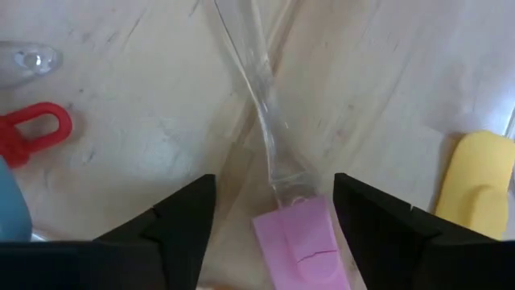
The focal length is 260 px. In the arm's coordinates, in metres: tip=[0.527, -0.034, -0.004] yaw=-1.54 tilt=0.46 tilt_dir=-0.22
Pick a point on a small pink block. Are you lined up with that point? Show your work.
Small pink block: at (302, 242)
Where the gripper would land: (277, 188)
Offset right in the picture: about 0.011 m
Offset up in the picture: about -0.024 m
Picture right, in the arm's axes = (cos(yaw), sin(yaw)) = (cos(-1.54), sin(-1.54)) = (0.031, -1.000)
Picture up, in the arm's axes = (-sin(yaw), cos(yaw)) = (1.000, 0.031)
Move = offset right * picture right + offset up * picture up = 0.011 * (0.031, -1.000) + (-0.024) * (1.000, 0.031) = (-0.024, -0.012) m
New position = tip + move = (0.527, -0.034) + (-0.024, -0.012) = (0.503, -0.046) m
Length of the move = sqrt((-0.024)^2 + (-0.012)^2) = 0.027 m
Lined up (within 0.02 m)? 0.027 >= 0.02, so no
